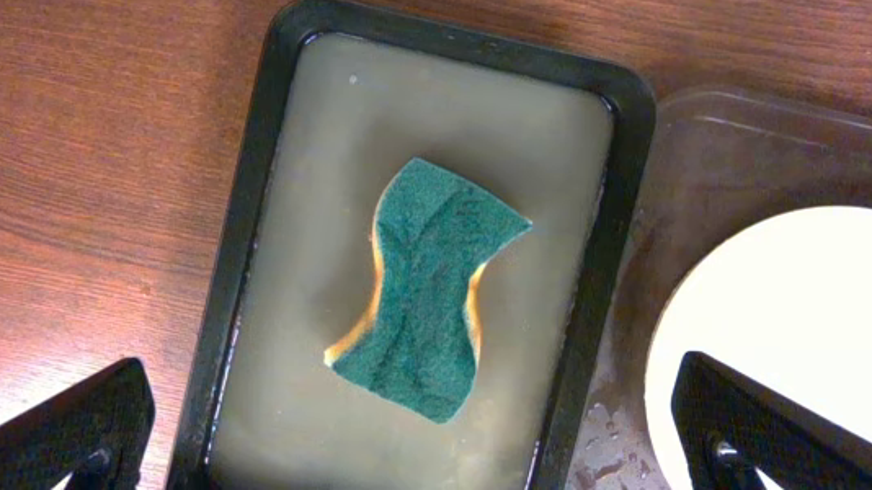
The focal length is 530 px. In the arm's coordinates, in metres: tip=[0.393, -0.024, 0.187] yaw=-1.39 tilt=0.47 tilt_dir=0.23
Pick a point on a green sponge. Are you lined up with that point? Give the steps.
Green sponge: at (431, 286)
Spot straight below the gripper: (421, 271)
Offset right in the picture ≈ 0.005 m
Offset up in the picture ≈ -0.008 m
Picture right, in the arm's axes = (cos(yaw), sin(yaw)) = (cos(-1.39), sin(-1.39)) = (0.180, -0.984)
Picture up, in the arm's axes = (-sin(yaw), cos(yaw)) = (0.984, 0.180)
Move = offset right × picture right + offset up × picture up = 0.005 × (0.180, -0.984) + (-0.008) × (0.984, 0.180) = (-0.007, -0.006) m
Target = tip + move = (0.393, -0.024) + (-0.007, -0.006) = (0.386, -0.030) m
Distance to move = √((-0.007)² + (-0.006)²) = 0.009 m
Lined up (within 0.02 m)? 0.009 < 0.02, so yes
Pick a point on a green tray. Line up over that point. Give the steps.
Green tray: at (244, 196)
Spot straight below the gripper: (421, 271)
Offset right in the picture ≈ -0.091 m
Offset up in the picture ≈ 0.035 m
Picture right, in the arm's axes = (cos(yaw), sin(yaw)) = (cos(-1.39), sin(-1.39)) = (0.180, -0.984)
Picture up, in the arm's axes = (-sin(yaw), cos(yaw)) = (0.984, 0.180)
Move = offset right × picture right + offset up × picture up = -0.091 × (0.180, -0.984) + 0.035 × (0.984, 0.180) = (0.018, 0.096) m
Target = tip + move = (0.393, -0.024) + (0.018, 0.096) = (0.411, 0.072) m
Distance to move = √(0.018² + 0.096²) = 0.098 m
Lined up before moving (within 0.02 m)? 0.098 ≥ 0.02, so no
